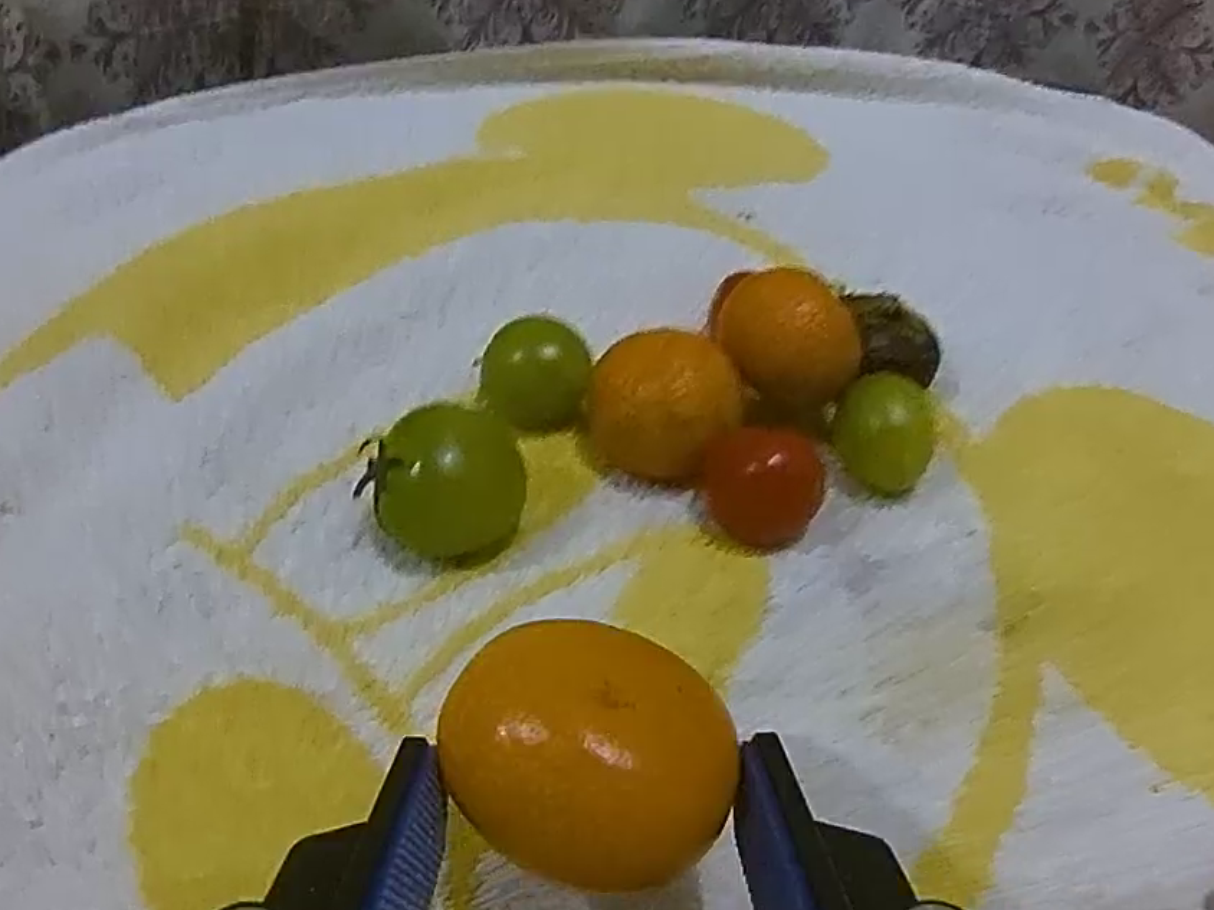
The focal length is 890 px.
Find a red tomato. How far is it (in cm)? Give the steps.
Pixel: (761, 476)
Edge pixels: (702, 481), (823, 494)
Apparent span = √((823 - 702)² + (494 - 481)²) = 122 px
Actual span ≈ 2.8 cm
Distance = focal length × actual span / apparent span = 890 × 2.8 / 122 = 20.4 cm
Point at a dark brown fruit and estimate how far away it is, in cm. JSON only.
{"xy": [898, 339], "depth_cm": 23.4}
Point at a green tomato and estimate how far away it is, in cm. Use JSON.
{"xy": [882, 431], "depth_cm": 21.0}
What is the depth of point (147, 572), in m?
0.192
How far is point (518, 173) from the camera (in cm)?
32.9
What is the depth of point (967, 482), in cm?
22.3
